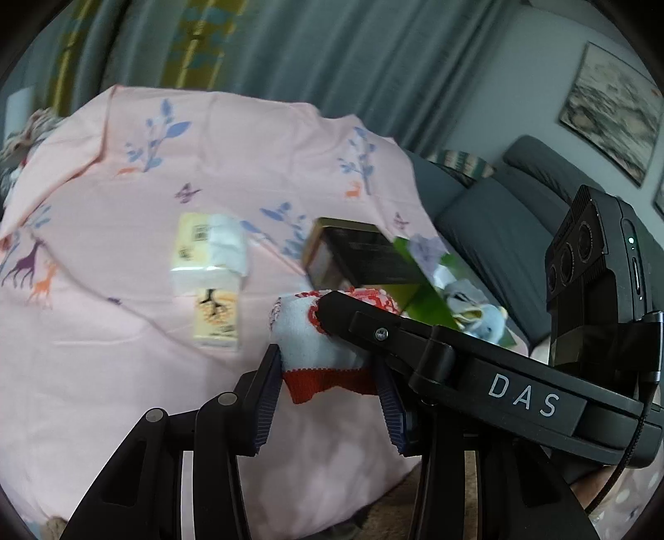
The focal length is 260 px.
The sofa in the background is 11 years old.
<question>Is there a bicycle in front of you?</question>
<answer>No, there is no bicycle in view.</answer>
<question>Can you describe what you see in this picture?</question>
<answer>Your black gripper is over a pale pink cloth printed with animals and plants, with a white and red fabric item by its jaws, a few small items nearby, and a sofa and curtains in the background.</answer>
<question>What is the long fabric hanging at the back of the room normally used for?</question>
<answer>Curtains are normally used to cover a window and block light or give privacy.</answer>
<question>What distance separates the grey sofa at <498, 224> from the camera (millimeters)? Leave out the unit.</question>
<answer>787</answer>
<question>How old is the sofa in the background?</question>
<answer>The sofa is 11 years old.</answer>
<question>camera to the point at <490, 123> distance pls
Measure in millimeters. Leave out the unit.</question>
<answer>1072</answer>
